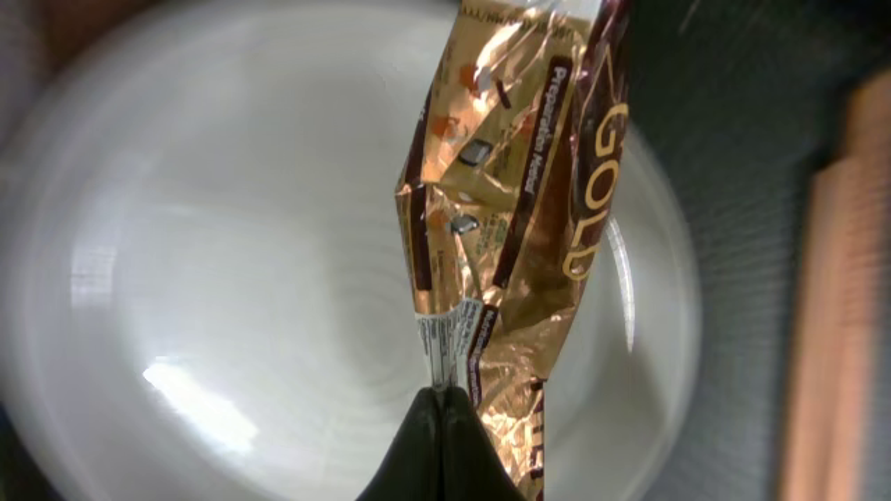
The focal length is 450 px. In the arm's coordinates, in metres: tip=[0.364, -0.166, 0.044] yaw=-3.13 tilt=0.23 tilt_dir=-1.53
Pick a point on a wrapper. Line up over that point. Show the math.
Wrapper: pixel (508, 178)
Where the gripper would land: (444, 328)
Offset right in the image ~ 0.014 m
Offset up in the image ~ 0.048 m
Image right, in the arm's axes = (cos(yaw), sin(yaw)) = (cos(-3.13), sin(-3.13)) = (-1.000, -0.012)
Image up, in the arm's axes = (-sin(yaw), cos(yaw)) = (0.012, -1.000)
Move = offset right * image right + offset up * image up = 0.014 * (-1.000, -0.012) + 0.048 * (0.012, -1.000) = (-0.013, -0.048) m
New position = tip + move = (0.364, -0.166) + (-0.013, -0.048) = (0.351, -0.214) m
Length of the move = sqrt((-0.013)**2 + (-0.048)**2) = 0.050 m
Already lined up (within 0.02 m)? 0.050 >= 0.02, so no
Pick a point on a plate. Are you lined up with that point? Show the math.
Plate: pixel (215, 375)
Where the gripper would land: (444, 328)
Offset right in the image ~ -0.073 m
Offset up in the image ~ -0.017 m
Image right, in the arm's axes = (cos(yaw), sin(yaw)) = (cos(-3.13), sin(-3.13)) = (-1.000, -0.012)
Image up, in the arm's axes = (-sin(yaw), cos(yaw)) = (0.012, -1.000)
Move = offset right * image right + offset up * image up = -0.073 * (-1.000, -0.012) + (-0.017) * (0.012, -1.000) = (0.073, 0.018) m
New position = tip + move = (0.364, -0.166) + (0.073, 0.018) = (0.437, -0.148) m
Length of the move = sqrt(0.073**2 + 0.018**2) = 0.075 m
Lined up (within 0.02 m)? 0.075 >= 0.02, so no
